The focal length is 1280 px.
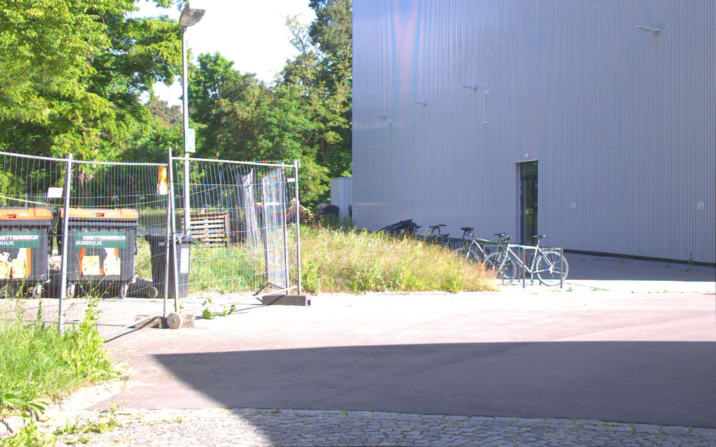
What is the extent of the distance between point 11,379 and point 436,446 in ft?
10.6

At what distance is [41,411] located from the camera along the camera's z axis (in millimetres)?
9165

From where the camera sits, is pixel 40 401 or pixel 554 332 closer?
pixel 40 401

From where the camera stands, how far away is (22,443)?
7.85 m

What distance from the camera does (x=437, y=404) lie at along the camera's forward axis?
369 inches

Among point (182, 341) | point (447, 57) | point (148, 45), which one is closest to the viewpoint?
point (182, 341)

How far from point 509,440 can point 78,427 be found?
9.47ft

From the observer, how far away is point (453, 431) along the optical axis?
27.5 feet

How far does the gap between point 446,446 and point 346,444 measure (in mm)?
619

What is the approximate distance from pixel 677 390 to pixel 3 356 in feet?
17.5

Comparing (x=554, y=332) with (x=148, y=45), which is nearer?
(x=554, y=332)

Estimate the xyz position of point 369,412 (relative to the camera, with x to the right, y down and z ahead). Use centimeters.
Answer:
(10, 136, 900)

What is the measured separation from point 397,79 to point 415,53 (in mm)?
4147

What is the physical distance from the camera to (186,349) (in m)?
13.2

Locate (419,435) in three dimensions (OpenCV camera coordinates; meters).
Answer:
(0.41, 1.38, 8.16)

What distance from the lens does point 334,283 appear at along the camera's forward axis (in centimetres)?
2189

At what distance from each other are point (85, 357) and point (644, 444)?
4985mm

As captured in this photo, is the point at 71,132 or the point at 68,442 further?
the point at 71,132

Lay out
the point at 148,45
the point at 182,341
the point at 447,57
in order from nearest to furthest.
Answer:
1. the point at 182,341
2. the point at 447,57
3. the point at 148,45

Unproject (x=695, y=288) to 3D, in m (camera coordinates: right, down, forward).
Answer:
(6.25, 1.26, 23.49)

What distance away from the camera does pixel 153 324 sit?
15.2 m

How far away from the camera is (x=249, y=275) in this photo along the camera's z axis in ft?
73.1

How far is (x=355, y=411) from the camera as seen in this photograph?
9.02 metres
